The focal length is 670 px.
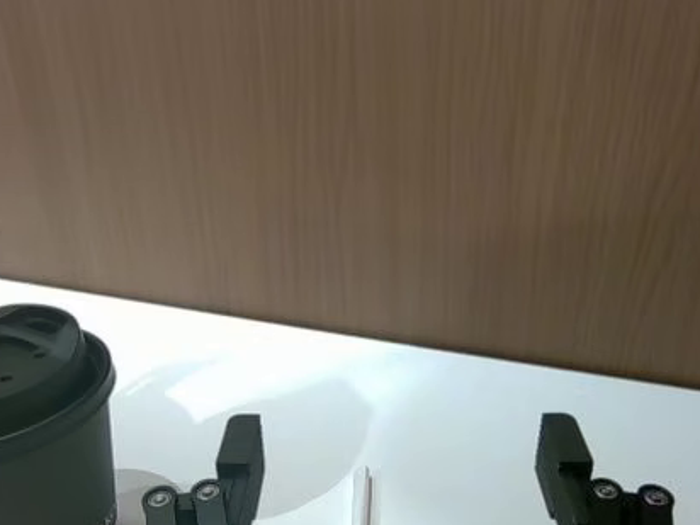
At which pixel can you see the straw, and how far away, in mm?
[361, 515], 318 mm

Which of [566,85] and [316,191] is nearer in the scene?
[566,85]

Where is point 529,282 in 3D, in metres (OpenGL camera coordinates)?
(0.113, -0.013, -0.421)

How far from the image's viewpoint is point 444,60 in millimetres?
384

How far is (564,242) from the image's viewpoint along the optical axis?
1.321ft

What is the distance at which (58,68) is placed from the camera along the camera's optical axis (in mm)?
480

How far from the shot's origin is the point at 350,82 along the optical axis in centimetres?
40.9

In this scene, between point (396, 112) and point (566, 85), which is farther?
point (396, 112)

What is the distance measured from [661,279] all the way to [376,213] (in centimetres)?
17.9

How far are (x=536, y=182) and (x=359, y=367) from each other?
6.44 inches

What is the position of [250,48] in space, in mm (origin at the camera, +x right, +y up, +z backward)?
(-62, 134, -422)

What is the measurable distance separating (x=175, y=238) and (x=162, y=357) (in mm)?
95

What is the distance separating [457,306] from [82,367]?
0.26 meters

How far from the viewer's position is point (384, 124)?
16.22 inches

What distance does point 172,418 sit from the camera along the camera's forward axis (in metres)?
0.40

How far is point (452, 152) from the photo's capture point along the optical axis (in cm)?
40.4

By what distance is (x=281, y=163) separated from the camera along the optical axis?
449 mm

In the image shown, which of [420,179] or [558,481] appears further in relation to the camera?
[420,179]
